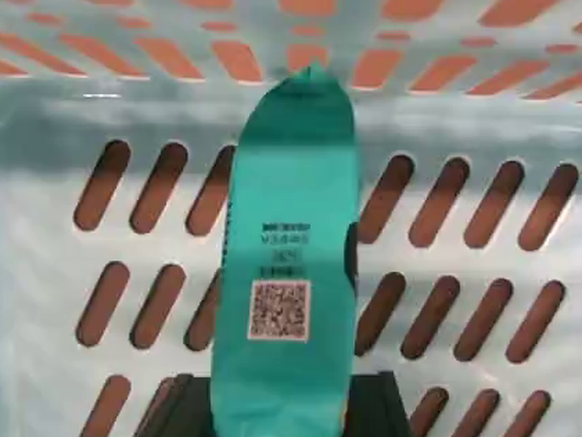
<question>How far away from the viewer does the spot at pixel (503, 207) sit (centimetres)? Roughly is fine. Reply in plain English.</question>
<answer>The z-distance from the camera to the spot at pixel (503, 207) is 21 centimetres.</answer>
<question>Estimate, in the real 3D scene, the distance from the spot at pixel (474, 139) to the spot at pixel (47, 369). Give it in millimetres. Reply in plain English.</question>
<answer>The 3D distance between the spot at pixel (474, 139) and the spot at pixel (47, 369) comes to 193 millimetres.</answer>
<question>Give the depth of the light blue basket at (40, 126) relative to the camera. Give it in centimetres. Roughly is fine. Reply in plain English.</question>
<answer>The depth of the light blue basket at (40, 126) is 21 centimetres.</answer>
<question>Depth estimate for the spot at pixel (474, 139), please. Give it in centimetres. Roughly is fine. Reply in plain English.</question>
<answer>The spot at pixel (474, 139) is at a depth of 20 centimetres.</answer>
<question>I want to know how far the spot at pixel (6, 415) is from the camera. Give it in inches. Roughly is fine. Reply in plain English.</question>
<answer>Measured from the camera, the spot at pixel (6, 415) is 9 inches away.</answer>
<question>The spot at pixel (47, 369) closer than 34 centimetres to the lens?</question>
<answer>Yes</answer>
